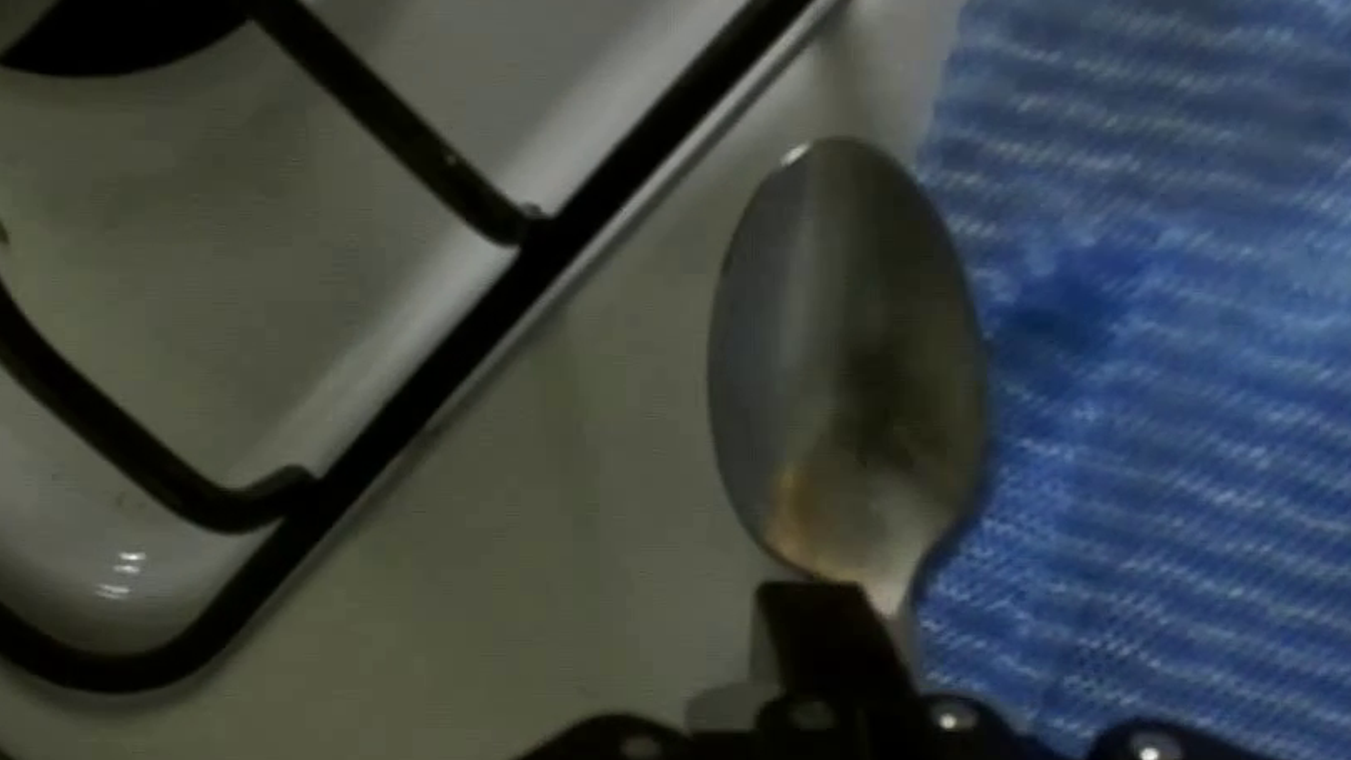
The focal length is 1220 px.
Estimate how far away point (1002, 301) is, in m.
0.175
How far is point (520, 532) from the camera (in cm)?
19.7
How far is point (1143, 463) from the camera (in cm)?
17.2
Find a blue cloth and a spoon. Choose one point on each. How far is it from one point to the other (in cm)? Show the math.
Blue cloth: pixel (1308, 461), depth ≈ 16.7 cm
Spoon: pixel (849, 346), depth ≈ 16.8 cm
Offset across the image ≈ 6.4 cm
Depth offset = 16.8 − 16.7 = 0.1 cm
Distance = √(offset across the image² + depth offset²) = √(6.4² + 0.1²) = 6.4 cm
